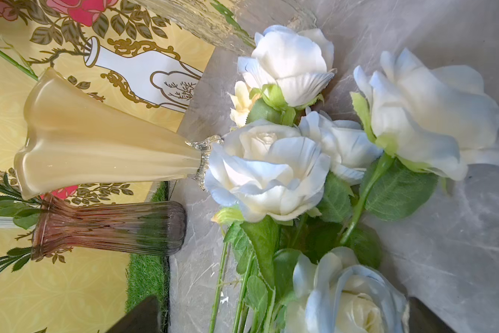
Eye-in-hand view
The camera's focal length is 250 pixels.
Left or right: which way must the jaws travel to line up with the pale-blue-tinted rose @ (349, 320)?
right
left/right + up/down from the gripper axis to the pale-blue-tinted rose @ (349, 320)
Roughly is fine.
right: 2 in and down: 2 in
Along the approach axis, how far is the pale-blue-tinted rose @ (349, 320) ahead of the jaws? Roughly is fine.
roughly 1 in
